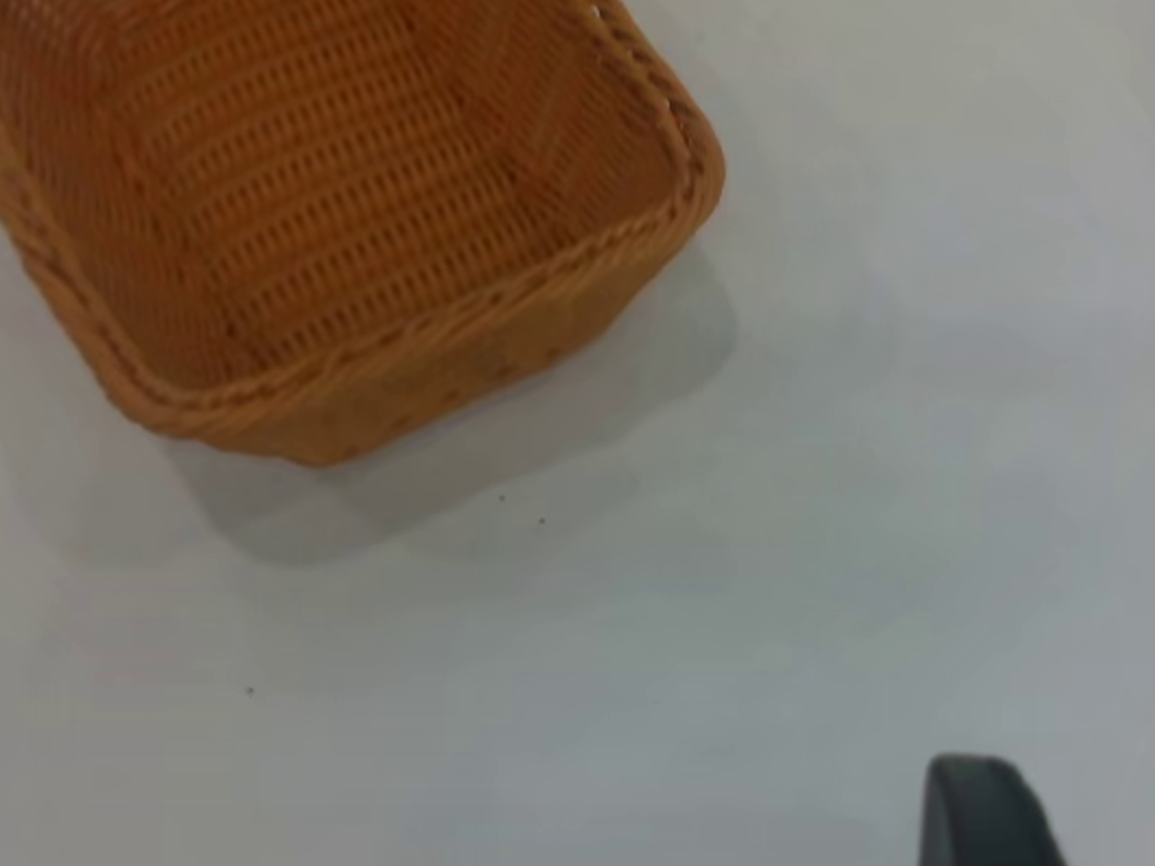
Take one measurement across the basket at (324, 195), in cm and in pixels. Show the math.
Real size ~ 20.9 cm
Opposite edges: (5, 225), (701, 225)
Size in pixels = 701 - 5 = 696 px
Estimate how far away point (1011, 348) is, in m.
0.478
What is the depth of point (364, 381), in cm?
37.5
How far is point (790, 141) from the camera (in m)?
0.519
